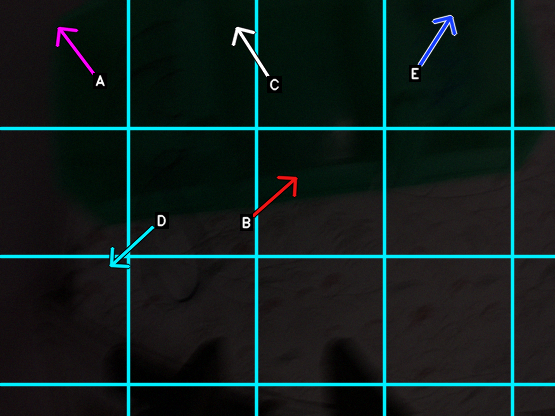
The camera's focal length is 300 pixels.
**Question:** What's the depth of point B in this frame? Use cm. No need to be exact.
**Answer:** 19 cm

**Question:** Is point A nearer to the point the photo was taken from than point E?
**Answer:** yes

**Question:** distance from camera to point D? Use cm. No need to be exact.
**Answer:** 26 cm

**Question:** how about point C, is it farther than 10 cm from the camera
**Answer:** yes

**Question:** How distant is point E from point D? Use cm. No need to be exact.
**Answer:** 41 cm

